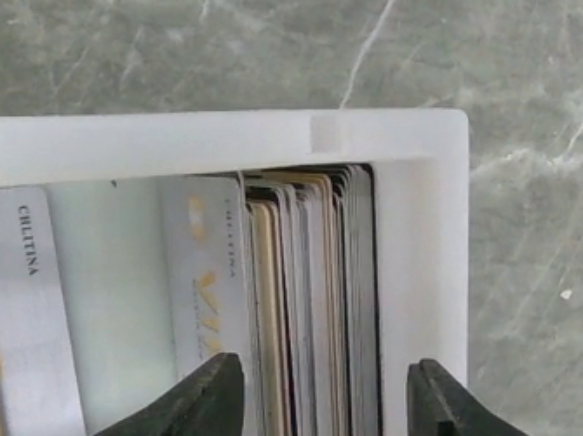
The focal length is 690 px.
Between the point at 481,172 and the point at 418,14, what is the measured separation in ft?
0.196

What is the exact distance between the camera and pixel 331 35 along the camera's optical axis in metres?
0.219

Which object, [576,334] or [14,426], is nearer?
[14,426]

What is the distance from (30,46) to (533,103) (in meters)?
0.173

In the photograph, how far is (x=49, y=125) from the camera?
0.114 metres

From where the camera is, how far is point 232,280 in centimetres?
16.2

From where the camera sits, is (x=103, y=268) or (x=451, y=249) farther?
(x=103, y=268)

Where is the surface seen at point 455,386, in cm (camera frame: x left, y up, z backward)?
(-2.9, -3.0, -11.8)

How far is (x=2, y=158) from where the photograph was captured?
0.365 feet

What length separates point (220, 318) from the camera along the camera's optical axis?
17.2cm

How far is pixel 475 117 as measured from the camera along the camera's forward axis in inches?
9.65

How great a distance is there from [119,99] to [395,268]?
89 mm

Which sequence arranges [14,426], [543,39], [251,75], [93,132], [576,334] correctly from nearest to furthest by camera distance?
1. [93,132]
2. [14,426]
3. [251,75]
4. [543,39]
5. [576,334]

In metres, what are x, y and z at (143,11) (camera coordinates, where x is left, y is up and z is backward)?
(0.039, 0.055, -0.195)

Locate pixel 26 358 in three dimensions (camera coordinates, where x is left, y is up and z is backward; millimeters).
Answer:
(71, -38, -188)

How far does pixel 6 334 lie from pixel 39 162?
8.9 centimetres

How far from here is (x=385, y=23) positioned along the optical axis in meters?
0.227

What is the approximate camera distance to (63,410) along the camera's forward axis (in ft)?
0.631

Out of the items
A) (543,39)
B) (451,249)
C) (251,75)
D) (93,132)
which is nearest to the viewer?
(93,132)

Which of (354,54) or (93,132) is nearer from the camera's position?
(93,132)

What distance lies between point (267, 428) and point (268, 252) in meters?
0.043

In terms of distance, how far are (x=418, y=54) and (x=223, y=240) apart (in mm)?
109

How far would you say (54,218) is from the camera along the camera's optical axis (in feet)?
0.619
